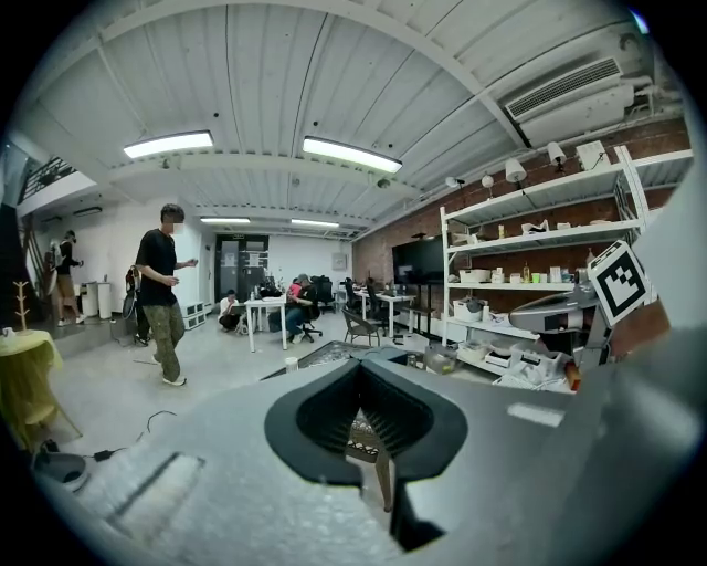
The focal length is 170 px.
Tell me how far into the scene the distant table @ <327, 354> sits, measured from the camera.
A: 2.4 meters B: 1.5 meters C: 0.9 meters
C
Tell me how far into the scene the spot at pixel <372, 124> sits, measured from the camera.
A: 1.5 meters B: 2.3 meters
A
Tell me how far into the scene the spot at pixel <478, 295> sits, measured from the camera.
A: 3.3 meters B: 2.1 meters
B
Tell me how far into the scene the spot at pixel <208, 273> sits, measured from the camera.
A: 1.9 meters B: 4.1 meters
B
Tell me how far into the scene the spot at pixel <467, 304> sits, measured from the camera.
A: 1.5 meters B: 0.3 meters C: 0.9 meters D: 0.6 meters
A
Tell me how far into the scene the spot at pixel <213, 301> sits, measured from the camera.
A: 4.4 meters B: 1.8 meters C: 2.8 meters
A
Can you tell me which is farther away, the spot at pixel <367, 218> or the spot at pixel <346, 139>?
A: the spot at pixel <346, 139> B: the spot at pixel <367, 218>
B
